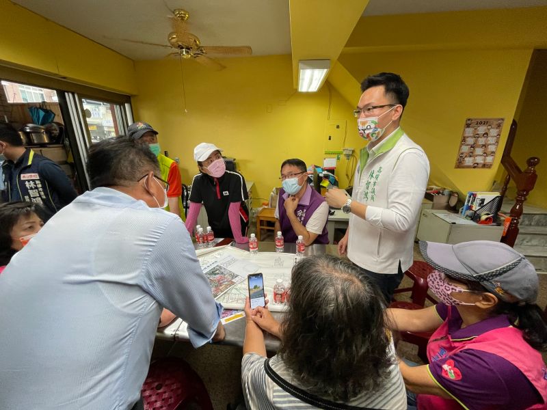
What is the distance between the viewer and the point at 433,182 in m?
3.47

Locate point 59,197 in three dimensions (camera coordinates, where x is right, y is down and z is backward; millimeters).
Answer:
(-1983, -73, -1997)

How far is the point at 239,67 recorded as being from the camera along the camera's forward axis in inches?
150

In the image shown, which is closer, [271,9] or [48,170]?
[48,170]

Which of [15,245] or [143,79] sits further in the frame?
[143,79]

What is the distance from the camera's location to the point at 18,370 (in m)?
0.56

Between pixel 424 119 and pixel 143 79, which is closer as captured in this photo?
pixel 424 119

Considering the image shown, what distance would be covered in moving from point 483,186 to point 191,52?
4.19 metres

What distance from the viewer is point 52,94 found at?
278 centimetres

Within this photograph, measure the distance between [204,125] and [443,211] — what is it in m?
4.22

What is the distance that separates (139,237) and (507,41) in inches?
157

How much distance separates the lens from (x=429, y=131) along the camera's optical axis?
114 inches

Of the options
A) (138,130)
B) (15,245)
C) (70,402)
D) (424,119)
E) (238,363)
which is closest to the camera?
(70,402)

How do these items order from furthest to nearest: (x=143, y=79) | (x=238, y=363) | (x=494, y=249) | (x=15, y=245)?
(x=143, y=79)
(x=238, y=363)
(x=15, y=245)
(x=494, y=249)

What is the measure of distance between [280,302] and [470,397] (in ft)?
2.38

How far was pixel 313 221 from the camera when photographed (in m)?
1.74

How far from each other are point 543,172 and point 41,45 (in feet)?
22.8

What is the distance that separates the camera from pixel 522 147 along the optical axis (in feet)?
12.2

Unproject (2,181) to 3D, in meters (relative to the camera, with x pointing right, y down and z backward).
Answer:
(-2.56, -0.22, -2.04)

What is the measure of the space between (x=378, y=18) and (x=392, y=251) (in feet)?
9.18

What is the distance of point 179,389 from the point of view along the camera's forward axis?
3.32 feet

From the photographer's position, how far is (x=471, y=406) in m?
0.66

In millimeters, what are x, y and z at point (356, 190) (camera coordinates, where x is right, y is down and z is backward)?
(556, -94, -1445)
